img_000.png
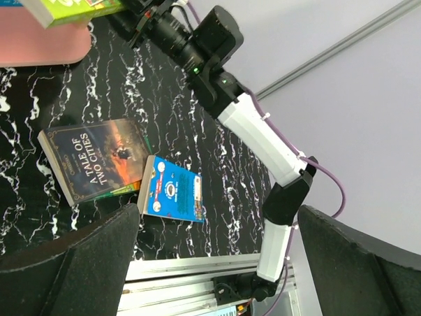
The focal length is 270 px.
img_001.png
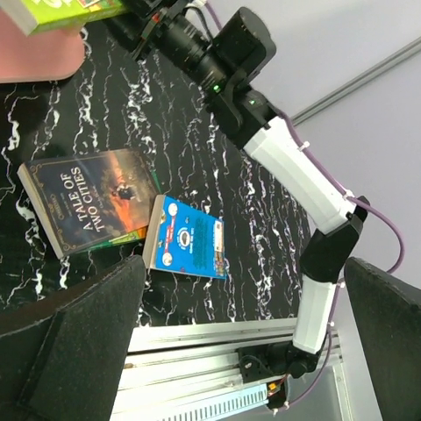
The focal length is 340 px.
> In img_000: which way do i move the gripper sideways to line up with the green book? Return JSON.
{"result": "left"}
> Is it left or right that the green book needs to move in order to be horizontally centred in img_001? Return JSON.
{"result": "right"}
